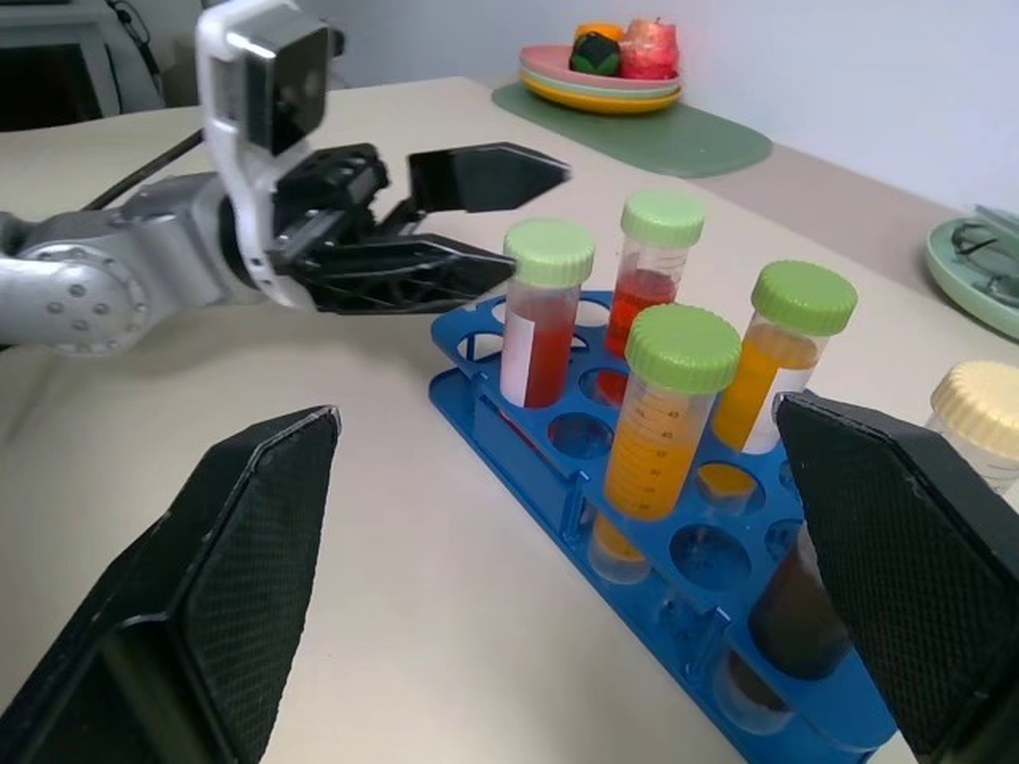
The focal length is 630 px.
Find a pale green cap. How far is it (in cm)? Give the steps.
Location: (553, 250)
Edges: (505, 253), (594, 253)
Size in the image = 594 - 505 = 89 px
True size ≈ 3.3 cm
Distance from the camera = focal length * true size / size in the image = 630 * 3.3 / 89 = 23.4 cm
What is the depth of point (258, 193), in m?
0.242
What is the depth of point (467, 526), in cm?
28.1
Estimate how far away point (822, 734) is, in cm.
18.0
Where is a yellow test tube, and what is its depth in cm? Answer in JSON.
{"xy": [680, 349], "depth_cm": 18.9}
